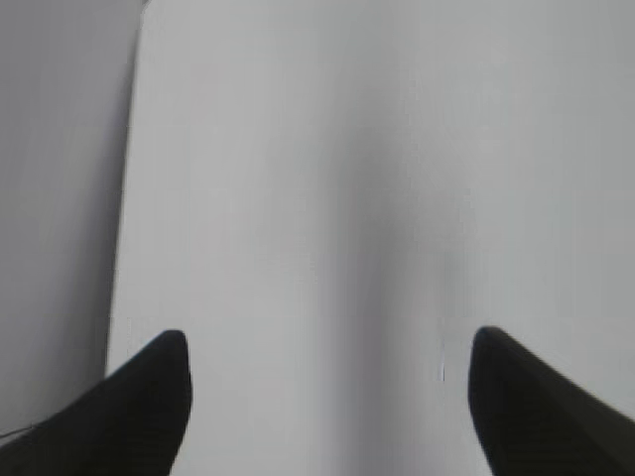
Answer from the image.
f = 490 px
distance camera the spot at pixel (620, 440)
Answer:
7.3 cm.
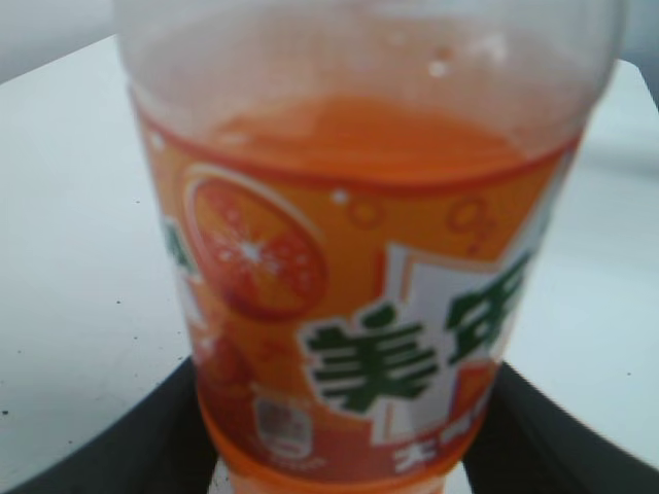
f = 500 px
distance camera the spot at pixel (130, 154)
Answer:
34.5 cm.
